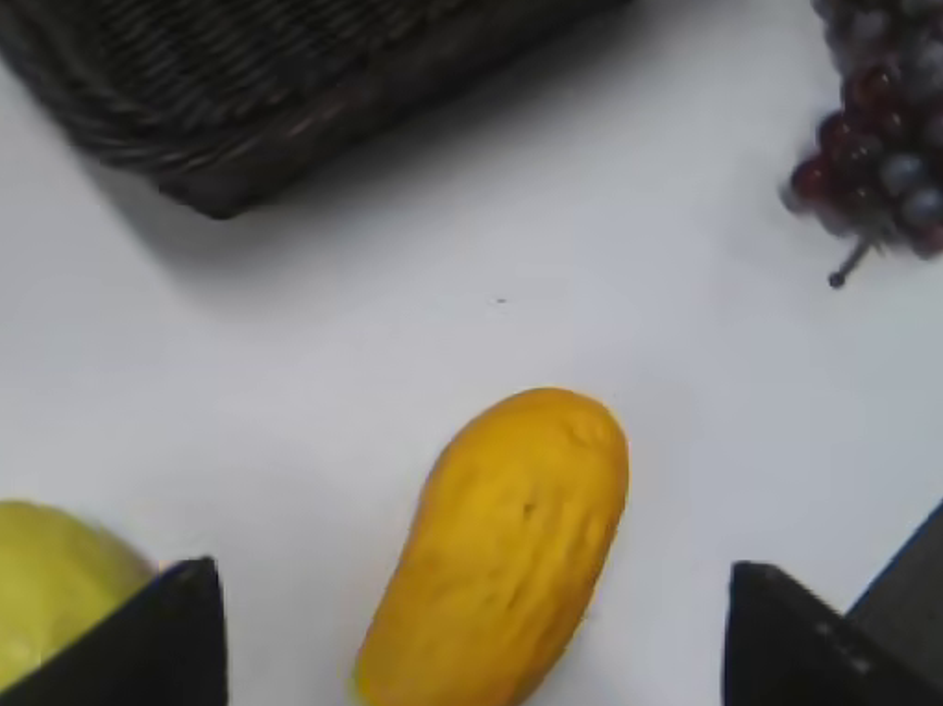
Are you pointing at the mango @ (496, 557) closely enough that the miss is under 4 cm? no
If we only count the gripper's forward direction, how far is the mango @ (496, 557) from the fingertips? approximately 11.6 cm
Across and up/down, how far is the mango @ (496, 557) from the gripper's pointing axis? 0.7 cm to the right, 5.9 cm down
